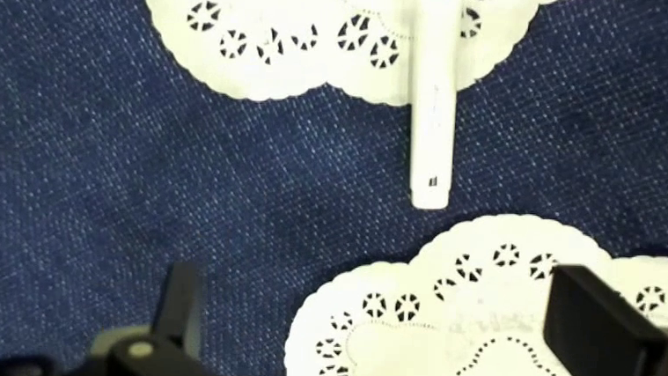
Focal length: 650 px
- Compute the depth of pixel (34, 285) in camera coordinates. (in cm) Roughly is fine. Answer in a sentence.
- In this image, the depth of pixel (34, 285) is roughly 31 centimeters.
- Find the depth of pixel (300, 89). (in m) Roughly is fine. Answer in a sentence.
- The z-distance from the camera to pixel (300, 89) is 0.27 meters.
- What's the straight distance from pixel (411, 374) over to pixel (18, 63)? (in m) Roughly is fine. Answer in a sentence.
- Pixel (411, 374) and pixel (18, 63) are 0.23 meters apart.
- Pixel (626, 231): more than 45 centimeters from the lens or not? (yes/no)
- No.
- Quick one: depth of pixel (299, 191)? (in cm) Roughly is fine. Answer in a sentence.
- The distance from the camera to pixel (299, 191) is 29 centimeters.
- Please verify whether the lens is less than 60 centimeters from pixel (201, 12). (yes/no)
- Yes.
